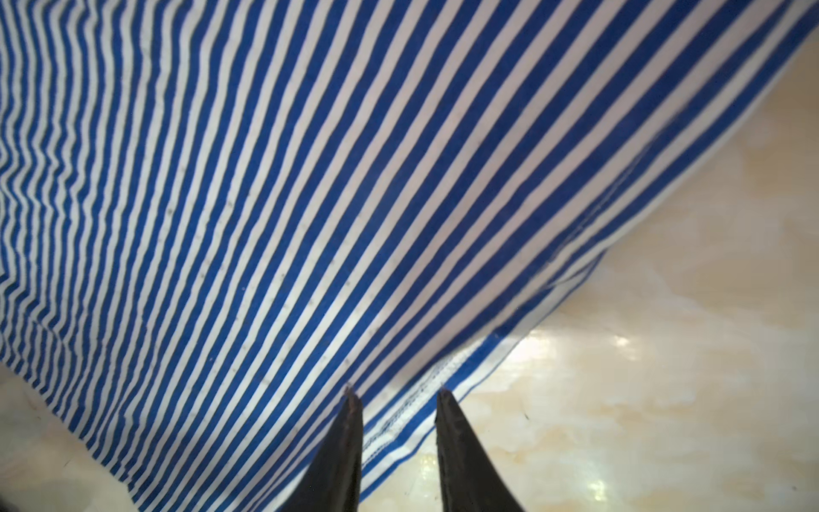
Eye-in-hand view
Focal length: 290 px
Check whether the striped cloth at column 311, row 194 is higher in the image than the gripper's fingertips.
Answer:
Yes.
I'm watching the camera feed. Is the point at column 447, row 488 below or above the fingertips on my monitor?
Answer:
In the picture, the point at column 447, row 488 is below the fingertips.
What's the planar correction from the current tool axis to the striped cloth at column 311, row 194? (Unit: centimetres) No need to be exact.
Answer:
You'd move 4cm to the left and 5cm up.
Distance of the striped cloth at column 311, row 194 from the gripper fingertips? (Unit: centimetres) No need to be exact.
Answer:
Looks like 8cm.
